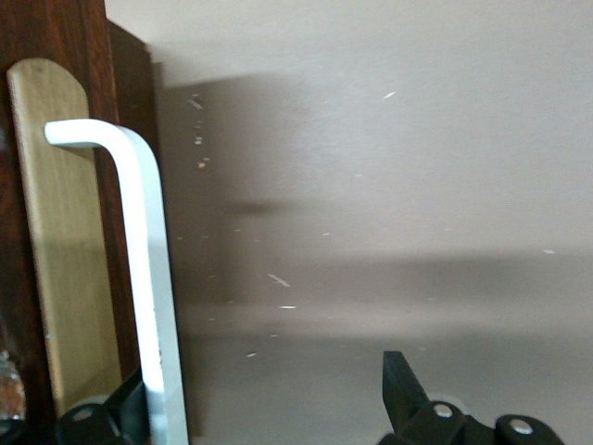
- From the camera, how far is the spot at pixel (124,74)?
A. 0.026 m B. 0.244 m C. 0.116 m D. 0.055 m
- B.
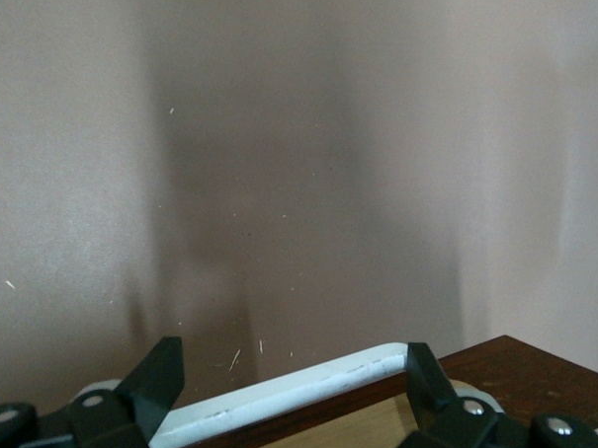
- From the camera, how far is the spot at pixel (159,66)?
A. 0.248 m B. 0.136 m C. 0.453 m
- A.
